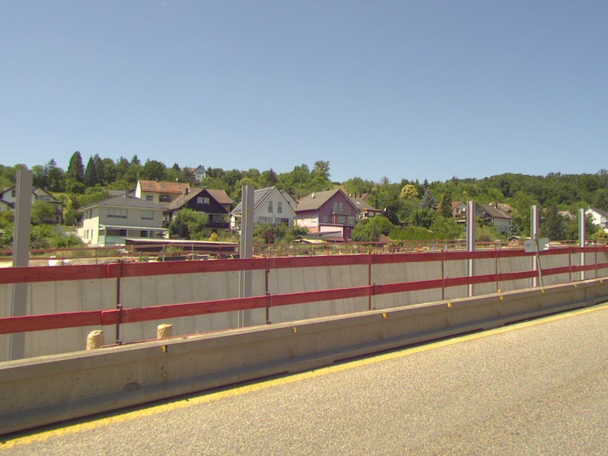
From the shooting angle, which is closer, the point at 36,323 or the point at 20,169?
the point at 20,169

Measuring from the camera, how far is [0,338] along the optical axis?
27772 mm

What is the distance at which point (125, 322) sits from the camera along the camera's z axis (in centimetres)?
3235

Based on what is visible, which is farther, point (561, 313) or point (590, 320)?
point (561, 313)

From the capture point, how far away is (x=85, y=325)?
101 feet

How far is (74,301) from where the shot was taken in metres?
30.7

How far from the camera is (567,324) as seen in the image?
8.64 meters

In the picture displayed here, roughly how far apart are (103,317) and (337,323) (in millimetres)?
18684

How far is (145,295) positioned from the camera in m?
33.6

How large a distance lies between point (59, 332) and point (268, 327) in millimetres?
14586

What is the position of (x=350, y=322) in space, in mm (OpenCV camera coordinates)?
(3701, 7389, 42339)

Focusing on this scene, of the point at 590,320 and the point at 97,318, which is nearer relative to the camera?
the point at 590,320

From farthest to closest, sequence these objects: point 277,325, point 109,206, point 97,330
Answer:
point 109,206 → point 277,325 → point 97,330

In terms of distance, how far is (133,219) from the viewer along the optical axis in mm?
78564

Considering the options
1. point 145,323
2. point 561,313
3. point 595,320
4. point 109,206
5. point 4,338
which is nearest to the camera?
point 595,320

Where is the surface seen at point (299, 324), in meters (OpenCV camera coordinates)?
(-0.37, 7.21, 40.62)

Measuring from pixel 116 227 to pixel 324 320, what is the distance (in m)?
42.4

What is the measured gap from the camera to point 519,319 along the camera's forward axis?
9.02 meters

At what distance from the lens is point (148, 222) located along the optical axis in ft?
261

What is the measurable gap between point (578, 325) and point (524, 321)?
813 mm

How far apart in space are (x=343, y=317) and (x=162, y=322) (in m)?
15.4

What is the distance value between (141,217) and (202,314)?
47.8 metres

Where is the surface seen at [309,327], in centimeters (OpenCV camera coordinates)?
(39, 736, 4006)
